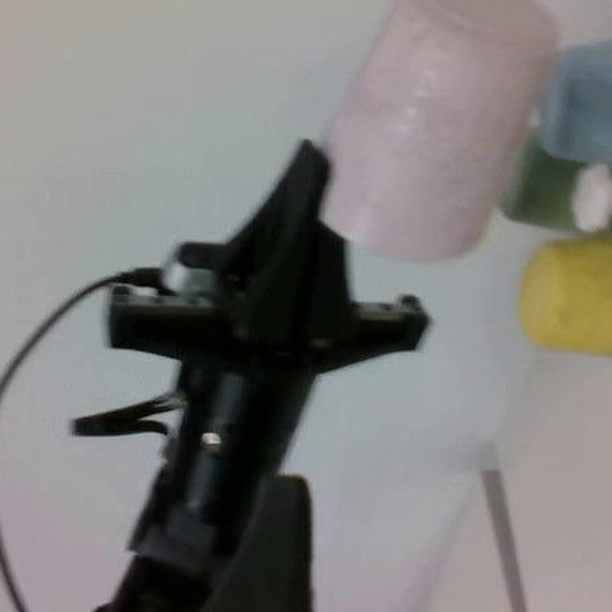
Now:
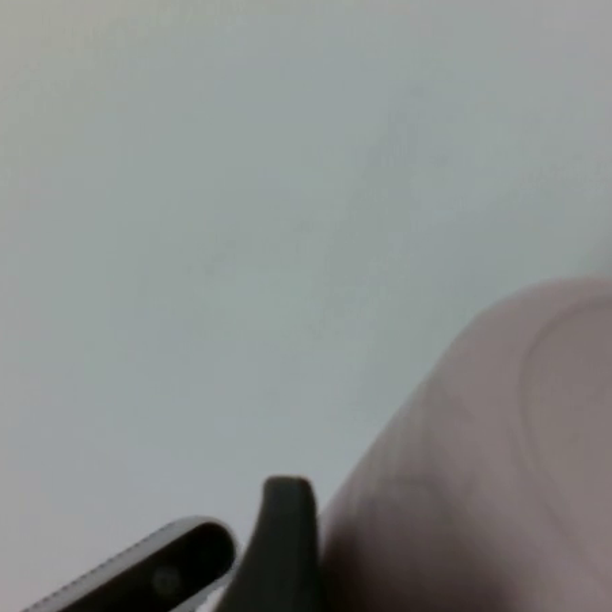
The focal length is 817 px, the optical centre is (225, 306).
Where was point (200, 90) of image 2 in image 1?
[30, 49]
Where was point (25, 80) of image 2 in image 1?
out of view
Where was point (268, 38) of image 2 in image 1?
[61, 8]
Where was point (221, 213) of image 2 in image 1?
[65, 130]
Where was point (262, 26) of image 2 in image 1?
[57, 1]
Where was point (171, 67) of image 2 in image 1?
[10, 37]
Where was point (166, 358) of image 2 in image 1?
[60, 249]
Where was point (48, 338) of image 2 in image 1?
out of view
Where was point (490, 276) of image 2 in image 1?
[247, 142]
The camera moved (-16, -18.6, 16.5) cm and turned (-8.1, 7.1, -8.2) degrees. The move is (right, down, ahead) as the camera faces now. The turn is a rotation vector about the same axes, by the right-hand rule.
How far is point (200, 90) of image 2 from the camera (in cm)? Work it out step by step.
Same point in image 1: (30, 49)
Lens distortion: small
With the camera's turn undone = (30, 49) rotated by (8.1, -7.1, 8.2) degrees = (-44, -133)
Shift in x = -44 − 200 = -244 px
Pixels from centre = -44 − 225 = -269 px
Depth = (focal length × move right − pixels from centre × move ahead) ÷ shift = (817 × (-16) − (-269) × 16.5) ÷ (-244) = (-13072 − (-4438.5)) ÷ (-244) = -8633.5 ÷ (-244) = 35.4 cm
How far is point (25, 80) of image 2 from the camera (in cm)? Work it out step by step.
Same point in image 1: out of view, so can't triangulate
Estimated depth ≈ 36.2 cm
